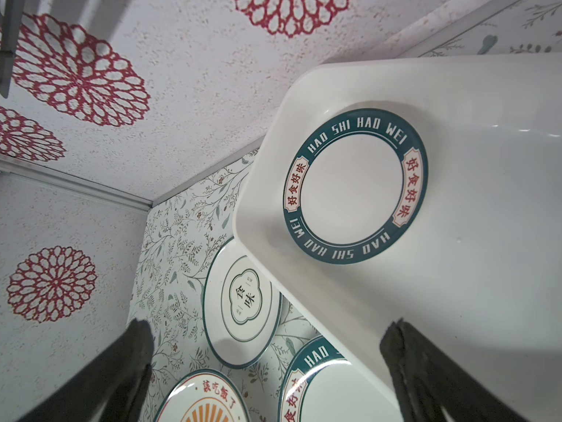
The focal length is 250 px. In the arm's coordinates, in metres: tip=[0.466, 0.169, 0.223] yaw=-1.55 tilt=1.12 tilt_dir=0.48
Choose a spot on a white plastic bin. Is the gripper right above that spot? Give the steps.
White plastic bin: at (495, 211)
Spot straight below the gripper: (421, 335)
Gap right in the picture ≈ 0.082 m
Gap up in the picture ≈ 0.092 m
Picture right, in the arm's axes = (cos(yaw), sin(yaw)) = (cos(-1.55), sin(-1.55)) = (0.021, -1.000)
Picture up, in the arm's axes = (-sin(yaw), cos(yaw)) = (1.000, 0.021)
Move = gap right * picture right + gap up * picture up = 0.082 * (0.021, -1.000) + 0.092 * (1.000, 0.021) = (0.094, -0.080) m
Goal = tip + move = (0.466, 0.169) + (0.094, -0.080) = (0.560, 0.089) m
Distance to move = sqrt(0.094^2 + (-0.080)^2) = 0.123 m
Lined up (within 0.02 m)? 0.123 >= 0.02, so no
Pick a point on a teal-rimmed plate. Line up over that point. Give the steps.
Teal-rimmed plate: at (355, 186)
Spot straight below the gripper: (421, 335)
Gap right in the picture ≈ -0.037 m
Gap up in the picture ≈ 0.158 m
Picture right, in the arm's axes = (cos(yaw), sin(yaw)) = (cos(-1.55), sin(-1.55)) = (0.021, -1.000)
Picture up, in the arm's axes = (-sin(yaw), cos(yaw)) = (1.000, 0.021)
Move = gap right * picture right + gap up * picture up = -0.037 * (0.021, -1.000) + 0.158 * (1.000, 0.021) = (0.157, 0.040) m
Goal = tip + move = (0.466, 0.169) + (0.157, 0.040) = (0.623, 0.209) m
Distance to move = sqrt(0.157^2 + 0.040^2) = 0.162 m
Already lined up (within 0.02 m)? 0.162 >= 0.02, so no
